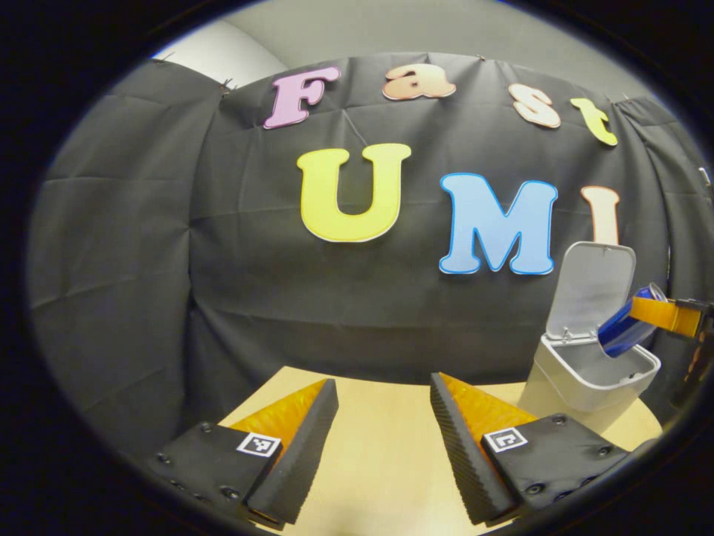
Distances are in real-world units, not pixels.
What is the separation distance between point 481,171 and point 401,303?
548 millimetres

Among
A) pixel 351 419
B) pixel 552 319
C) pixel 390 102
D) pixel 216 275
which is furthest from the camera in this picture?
pixel 216 275

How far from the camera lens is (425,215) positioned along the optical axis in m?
0.68

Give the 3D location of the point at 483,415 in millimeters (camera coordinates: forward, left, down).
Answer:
(74, -53, 73)

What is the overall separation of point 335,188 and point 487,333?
724mm

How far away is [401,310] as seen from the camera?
2.361 feet

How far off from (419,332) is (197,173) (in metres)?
1.23

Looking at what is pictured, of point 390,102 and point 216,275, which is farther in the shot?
point 216,275

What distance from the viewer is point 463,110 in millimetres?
612

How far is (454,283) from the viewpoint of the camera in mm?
677

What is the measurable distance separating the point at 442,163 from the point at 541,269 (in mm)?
504

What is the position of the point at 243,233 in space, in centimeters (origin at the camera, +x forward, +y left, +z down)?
(82.0, 43.0, -14.8)

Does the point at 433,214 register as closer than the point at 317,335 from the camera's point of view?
Yes

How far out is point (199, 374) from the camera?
825 millimetres

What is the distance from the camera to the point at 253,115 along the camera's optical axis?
0.79 meters

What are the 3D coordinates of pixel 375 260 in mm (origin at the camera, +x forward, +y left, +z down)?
(725, -58, -25)

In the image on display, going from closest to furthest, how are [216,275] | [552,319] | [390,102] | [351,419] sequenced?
[552,319] < [351,419] < [390,102] < [216,275]

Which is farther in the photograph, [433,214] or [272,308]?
[272,308]

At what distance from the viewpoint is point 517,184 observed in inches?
23.66

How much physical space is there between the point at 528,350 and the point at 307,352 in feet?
2.62

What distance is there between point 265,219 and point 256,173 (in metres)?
0.23

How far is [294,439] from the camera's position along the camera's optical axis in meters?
0.07

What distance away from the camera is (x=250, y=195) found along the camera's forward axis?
806mm
